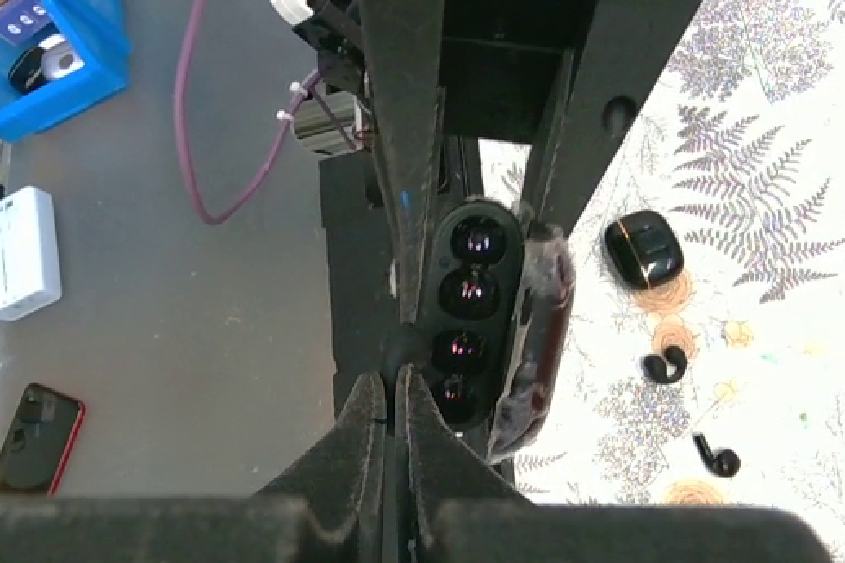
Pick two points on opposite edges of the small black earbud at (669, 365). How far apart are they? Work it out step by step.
True size ≈ 2.8 cm
Opposite edges: (646, 376), (685, 359)
Size in pixels = √((685 - 646)² + (376 - 359)²) = 43 px
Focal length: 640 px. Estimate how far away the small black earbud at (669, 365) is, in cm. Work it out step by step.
Distance = focal length · true size / size in pixels = 640 · 2.8 / 43 = 41.7 cm
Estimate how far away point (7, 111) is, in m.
0.634
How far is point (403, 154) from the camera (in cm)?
16.5
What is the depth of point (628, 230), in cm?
43.1
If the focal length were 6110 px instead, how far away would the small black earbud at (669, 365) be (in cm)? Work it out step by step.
Distance = focal length · true size / size in pixels = 6110 · 2.8 / 43 = 397.9 cm
